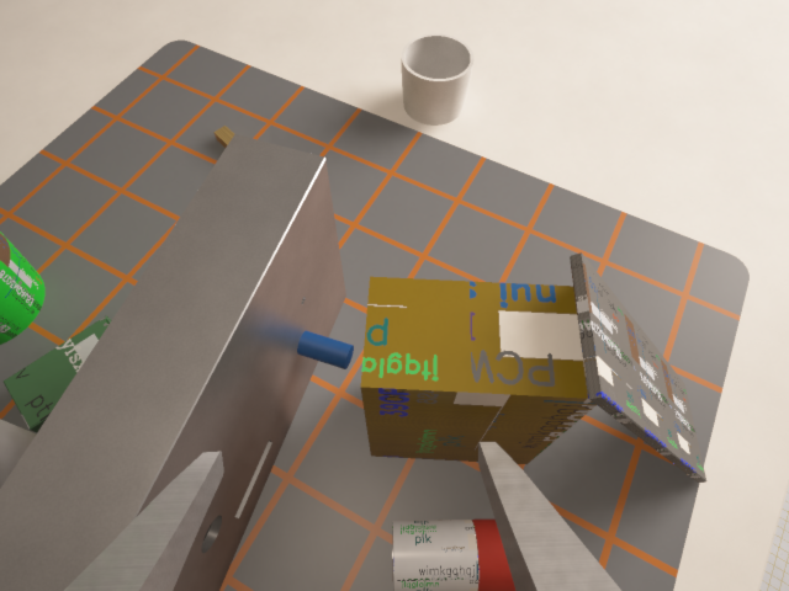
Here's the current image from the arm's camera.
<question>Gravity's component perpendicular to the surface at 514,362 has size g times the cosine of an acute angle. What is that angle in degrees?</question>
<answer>0</answer>
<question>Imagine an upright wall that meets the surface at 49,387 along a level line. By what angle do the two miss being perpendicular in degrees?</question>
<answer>0</answer>
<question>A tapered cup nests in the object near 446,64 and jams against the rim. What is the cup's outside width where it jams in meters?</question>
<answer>0.05</answer>
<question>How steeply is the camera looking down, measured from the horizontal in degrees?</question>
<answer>61</answer>
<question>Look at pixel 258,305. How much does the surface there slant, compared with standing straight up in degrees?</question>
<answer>0</answer>
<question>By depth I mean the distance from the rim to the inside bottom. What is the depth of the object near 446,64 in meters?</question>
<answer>0.04</answer>
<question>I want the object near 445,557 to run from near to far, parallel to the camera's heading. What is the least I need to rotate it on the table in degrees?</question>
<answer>88</answer>
